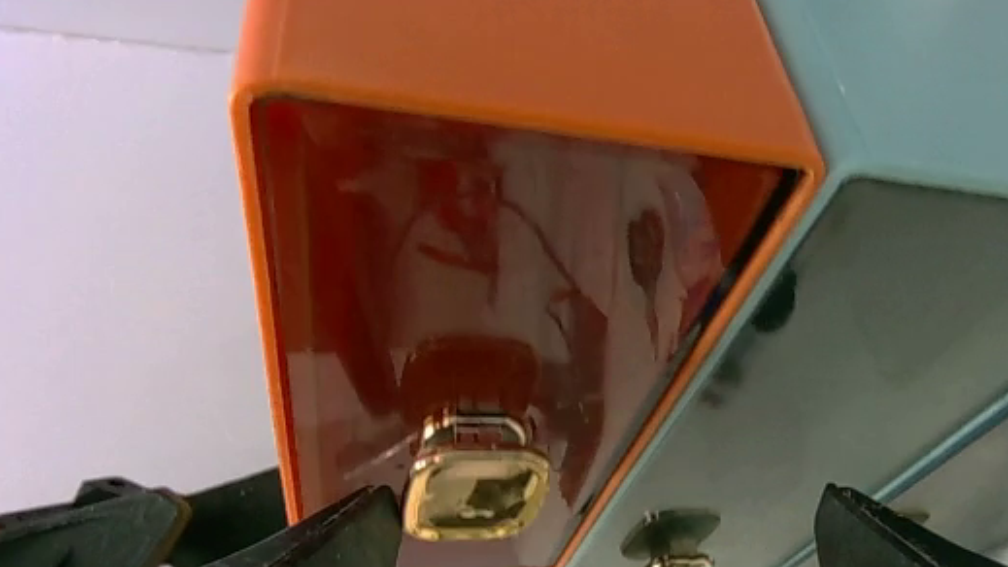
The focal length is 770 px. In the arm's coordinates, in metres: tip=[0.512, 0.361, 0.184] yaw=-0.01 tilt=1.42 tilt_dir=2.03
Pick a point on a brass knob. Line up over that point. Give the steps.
Brass knob: at (476, 482)
Spot straight below the gripper: (605, 497)
Offset right in the picture ≈ -0.004 m
Offset up in the picture ≈ 0.003 m
Picture right, in the arm's axes = (cos(yaw), sin(yaw)) = (cos(-0.01), sin(-0.01)) = (1.000, -0.010)
Picture up, in the arm's axes = (-sin(yaw), cos(yaw)) = (0.010, 1.000)
Move = offset right * picture right + offset up * picture up = -0.004 * (1.000, -0.010) + 0.003 * (0.010, 1.000) = (-0.004, 0.003) m
Target = tip + move = (0.512, 0.361) + (-0.004, 0.003) = (0.508, 0.364) m
Distance to move = sqrt((-0.004)^2 + 0.003^2) = 0.005 m
Lined up before moving (within 0.02 m)? 0.005 < 0.02, so yes
